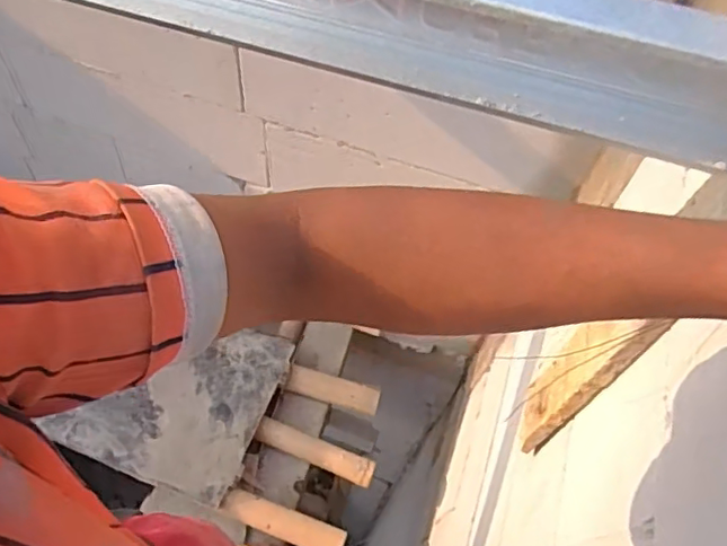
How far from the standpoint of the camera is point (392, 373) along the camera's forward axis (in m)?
1.85

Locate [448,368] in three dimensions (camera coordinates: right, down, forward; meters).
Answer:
(0.219, 0.249, 1.695)

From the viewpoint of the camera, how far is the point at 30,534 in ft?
0.82

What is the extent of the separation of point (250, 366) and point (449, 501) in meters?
0.51

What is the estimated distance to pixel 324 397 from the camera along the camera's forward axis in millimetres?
1448

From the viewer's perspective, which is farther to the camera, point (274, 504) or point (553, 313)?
point (274, 504)

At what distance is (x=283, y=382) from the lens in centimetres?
144.6

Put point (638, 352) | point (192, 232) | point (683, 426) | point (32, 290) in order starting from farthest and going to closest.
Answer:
point (638, 352), point (683, 426), point (192, 232), point (32, 290)

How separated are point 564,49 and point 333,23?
141 millimetres

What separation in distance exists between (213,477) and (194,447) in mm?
83

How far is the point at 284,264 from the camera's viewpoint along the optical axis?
0.30m

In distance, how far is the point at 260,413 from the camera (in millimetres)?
1373

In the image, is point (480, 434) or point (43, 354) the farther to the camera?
point (480, 434)

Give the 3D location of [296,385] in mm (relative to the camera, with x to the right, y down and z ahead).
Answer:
(-152, 256, 1452)

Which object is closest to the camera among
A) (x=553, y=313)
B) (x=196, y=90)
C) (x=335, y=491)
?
(x=553, y=313)

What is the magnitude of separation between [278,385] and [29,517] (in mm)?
1194

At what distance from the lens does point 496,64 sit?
1.288 ft

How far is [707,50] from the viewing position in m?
0.31

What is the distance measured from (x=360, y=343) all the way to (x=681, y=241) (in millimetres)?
1545

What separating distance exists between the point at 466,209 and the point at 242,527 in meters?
1.18

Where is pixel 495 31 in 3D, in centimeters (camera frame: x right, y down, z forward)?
(7.5, -13.8, 37.1)

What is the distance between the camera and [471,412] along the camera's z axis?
4.623 ft

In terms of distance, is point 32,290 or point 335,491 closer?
point 32,290
